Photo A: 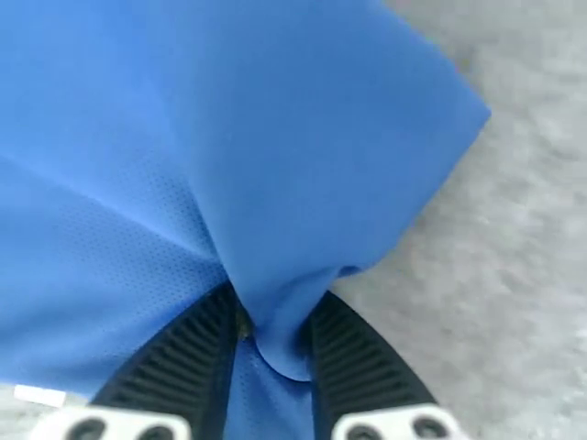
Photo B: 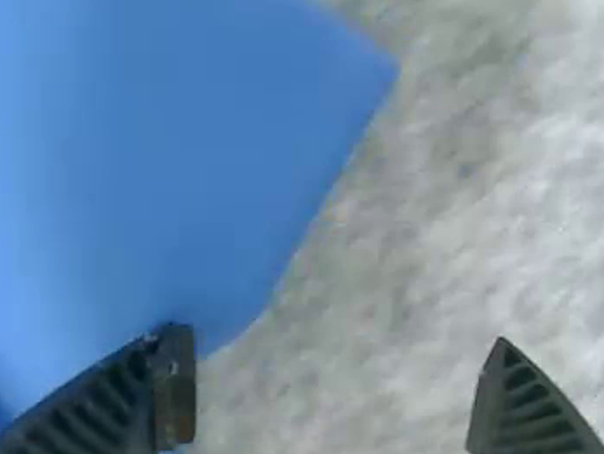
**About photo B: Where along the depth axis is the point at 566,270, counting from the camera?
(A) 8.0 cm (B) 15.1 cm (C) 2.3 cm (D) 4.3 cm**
B

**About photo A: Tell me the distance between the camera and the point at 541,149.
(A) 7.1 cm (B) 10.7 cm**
B

